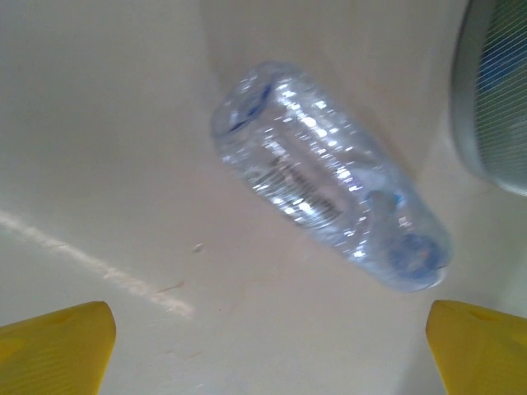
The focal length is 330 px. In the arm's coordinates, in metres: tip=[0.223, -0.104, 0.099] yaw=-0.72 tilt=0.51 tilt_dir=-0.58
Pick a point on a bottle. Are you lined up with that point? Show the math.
Bottle: at (293, 146)
Going straight down, the gripper lands at: (187, 213)
Error right in the image ≈ 0.030 m
Error up in the image ≈ 0.041 m
Image right, in the arm's axes = (cos(yaw), sin(yaw)) = (cos(-0.72), sin(-0.72)) = (0.752, -0.659)
Image up, in the arm's axes = (-sin(yaw), cos(yaw)) = (0.659, 0.752)
Move = error right × image right + error up × image up = 0.030 × (0.752, -0.659) + 0.041 × (0.659, 0.752) = (0.050, 0.011) m
Goal = tip + move = (0.223, -0.104) + (0.050, 0.011) = (0.273, -0.093) m
Length of the move = √(0.050² + 0.011²) = 0.051 m
Lined up (within 0.02 m)? 0.051 ≥ 0.02, so no
